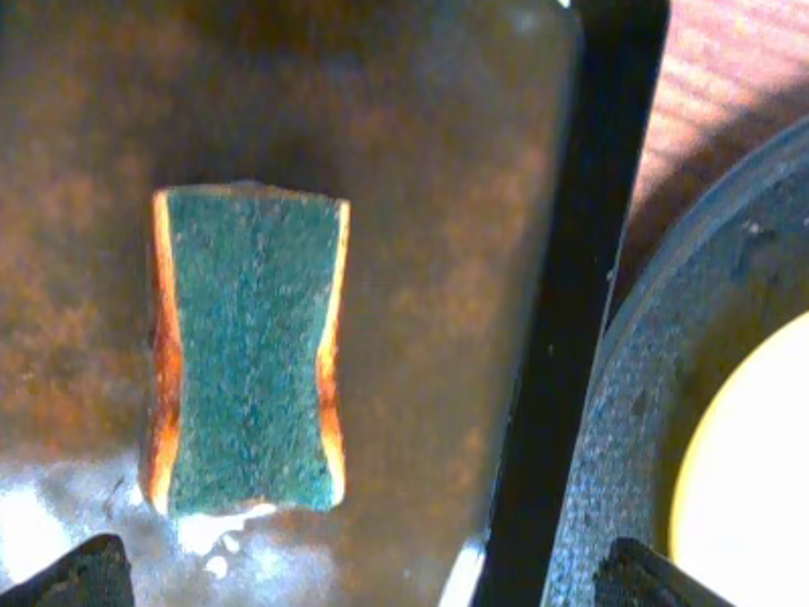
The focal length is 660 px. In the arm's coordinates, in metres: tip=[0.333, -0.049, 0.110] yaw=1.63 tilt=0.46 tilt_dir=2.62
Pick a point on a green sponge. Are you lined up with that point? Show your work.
Green sponge: at (251, 353)
Spot straight below the gripper: (279, 440)
Offset right in the picture ≈ -0.008 m
Offset up in the picture ≈ 0.024 m
Picture right, in the arm's axes = (cos(yaw), sin(yaw)) = (cos(1.63), sin(1.63)) = (-0.059, 0.998)
Picture up, in the arm's axes = (-sin(yaw), cos(yaw)) = (-0.998, -0.059)
Move = offset right × picture right + offset up × picture up = -0.008 × (-0.059, 0.998) + 0.024 × (-0.998, -0.059) = (-0.023, -0.009) m
New position = tip + move = (0.333, -0.049) + (-0.023, -0.009) = (0.310, -0.058) m
Length of the move = √((-0.023)² + (-0.009)²) = 0.025 m
Lined up (within 0.02 m)? 0.025 ≥ 0.02, so no
